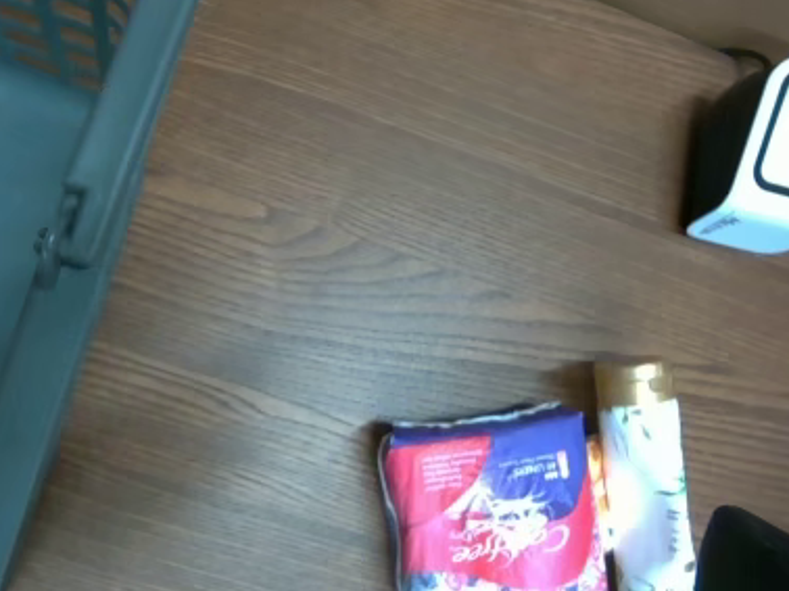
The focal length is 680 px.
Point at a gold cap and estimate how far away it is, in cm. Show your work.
Position in the image: (631, 383)
Edges: (598, 385), (670, 378)
Apparent size = √((670 − 598)² + (385 − 378)²) = 72 px
Physical size ≈ 4.5 cm
Depth = focal length × physical size ÷ apparent size = 680 × 4.5 ÷ 72 = 42.5 cm
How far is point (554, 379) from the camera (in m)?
0.493
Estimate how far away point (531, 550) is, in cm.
41.1
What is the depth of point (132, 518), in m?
0.428
